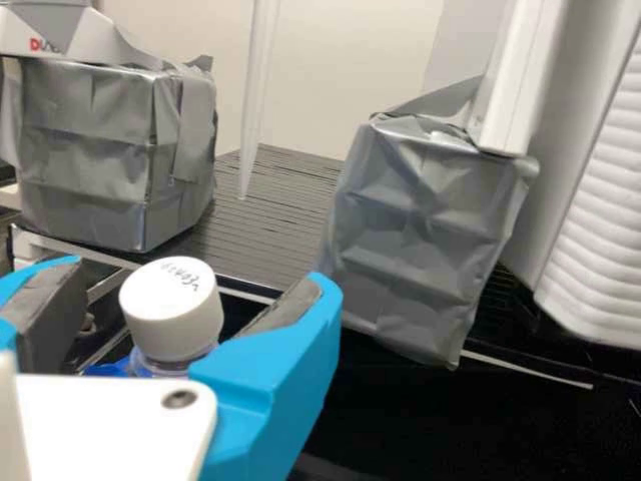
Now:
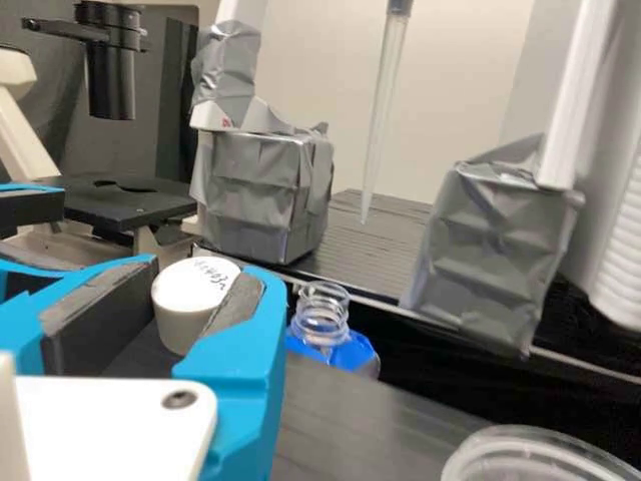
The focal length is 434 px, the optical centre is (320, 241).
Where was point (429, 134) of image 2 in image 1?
[346, 82]
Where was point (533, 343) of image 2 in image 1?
[463, 348]
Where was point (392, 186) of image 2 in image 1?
[306, 142]
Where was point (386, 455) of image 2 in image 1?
out of view
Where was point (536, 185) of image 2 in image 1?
[477, 149]
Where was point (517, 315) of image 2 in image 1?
[446, 319]
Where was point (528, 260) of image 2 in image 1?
[462, 249]
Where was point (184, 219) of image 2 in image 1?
[3, 189]
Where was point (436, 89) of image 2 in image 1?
[353, 28]
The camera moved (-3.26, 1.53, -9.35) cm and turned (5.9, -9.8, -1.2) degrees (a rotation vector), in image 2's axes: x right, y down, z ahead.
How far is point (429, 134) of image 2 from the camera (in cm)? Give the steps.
Match in image 1: (346, 82)
Lens distortion: small
Without the rotation = (346, 82) rotated by (-5.9, 9.8, 1.2) degrees = (423, 129)
Parallax in x = 423 - 429 = -6 px, too small to triangulate
Depth: about 85.5 cm
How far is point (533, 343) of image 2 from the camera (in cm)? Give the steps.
Match in image 1: (463, 348)
Lens distortion: small
Without the rotation = (463, 348) rotated by (-5.9, 9.8, 1.2) degrees = (555, 412)
Parallax in y = 412 - 343 = 69 px
Pixels from centre = 412 - 241 = 171 px
Depth = (focal length * move down - pixels from centre * move ahead) / parallax = (434 * 1.53 - 171 * (-9.35)) / 69 = (664.02 - (-1598.85)) / 69 = 2262.87 / 69 = 32.8 cm
